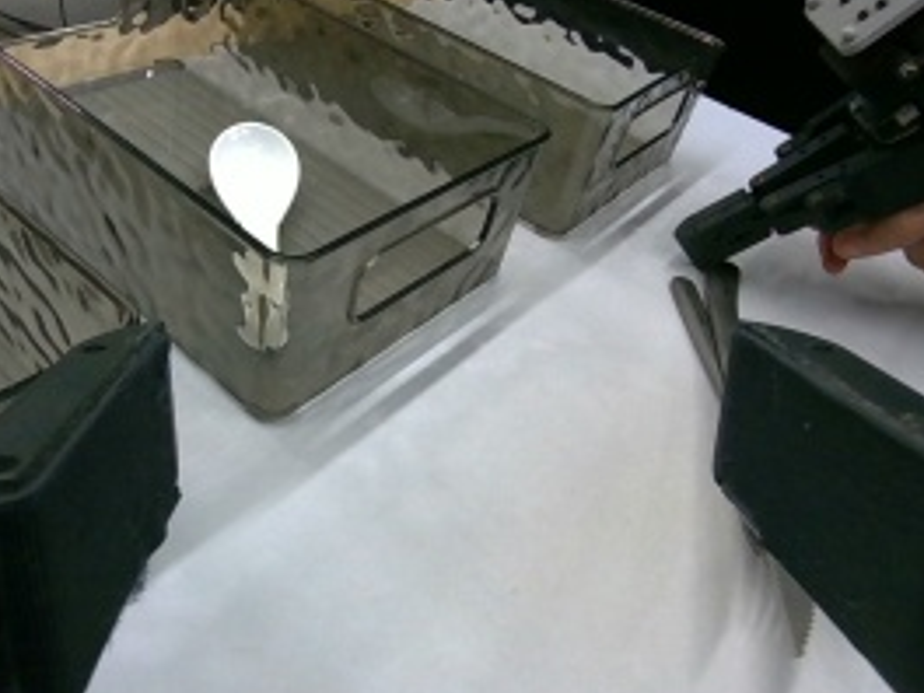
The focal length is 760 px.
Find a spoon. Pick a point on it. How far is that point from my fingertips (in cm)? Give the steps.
Where the fingertips would meet: pixel (457, 356), depth ≈ 11.2 cm
Spoon: pixel (250, 155), depth ≈ 36.2 cm
Forward = object depth - fingertip depth = 36.2 - 11.2 = 25.0 cm
Right of the fingertips ≈ -7.5 cm
Down from the fingertips ≈ -8.1 cm
Straight-line distance = sqrt(forward^2 + right^2 + down^2) = sqrt(25.0^2 + (-7.5)^2 + (-8.1)^2) = 27.3 cm
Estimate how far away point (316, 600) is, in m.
0.225
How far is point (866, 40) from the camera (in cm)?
30.6
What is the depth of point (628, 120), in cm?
36.9
